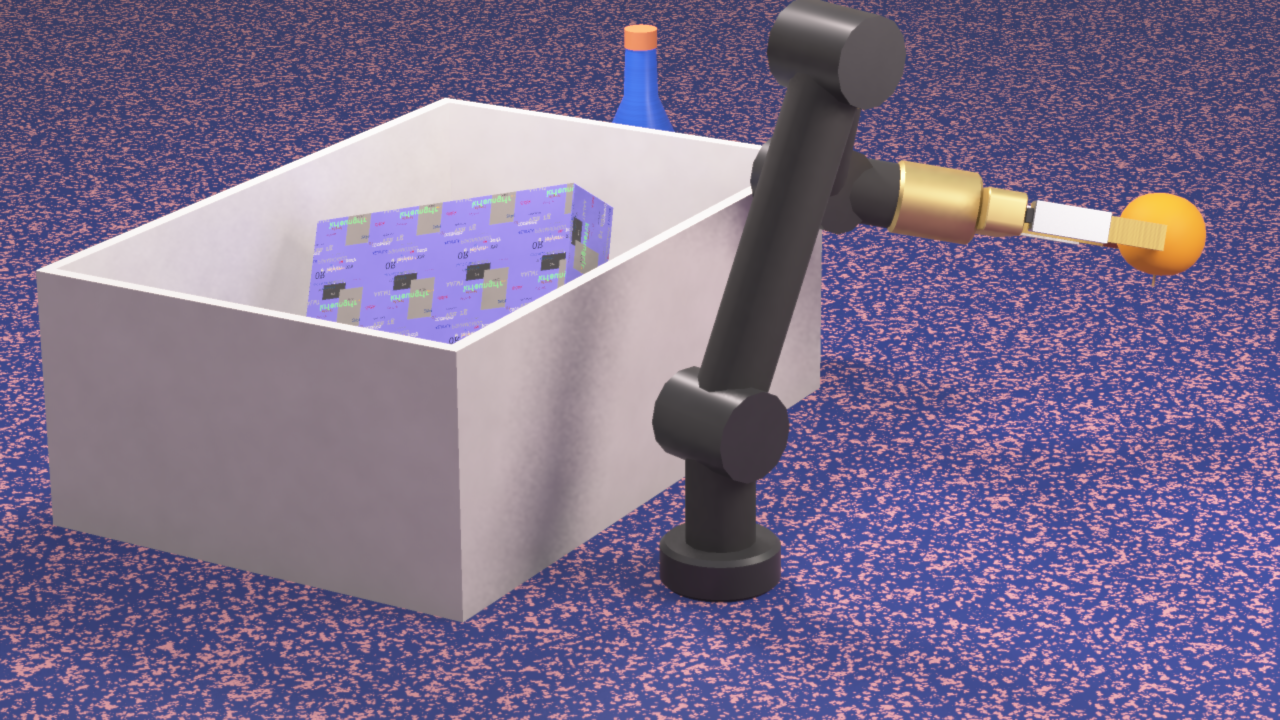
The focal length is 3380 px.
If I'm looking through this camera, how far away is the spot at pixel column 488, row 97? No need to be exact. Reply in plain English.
4.0 metres or so.

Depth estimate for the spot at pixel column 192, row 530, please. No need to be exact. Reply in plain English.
About 2.7 metres from the camera.

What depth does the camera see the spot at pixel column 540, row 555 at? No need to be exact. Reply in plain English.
Around 2.7 metres.

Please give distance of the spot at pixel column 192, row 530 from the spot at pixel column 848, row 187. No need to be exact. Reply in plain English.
I get 0.6 metres.

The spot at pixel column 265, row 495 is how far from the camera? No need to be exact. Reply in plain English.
Maybe 2.6 metres.

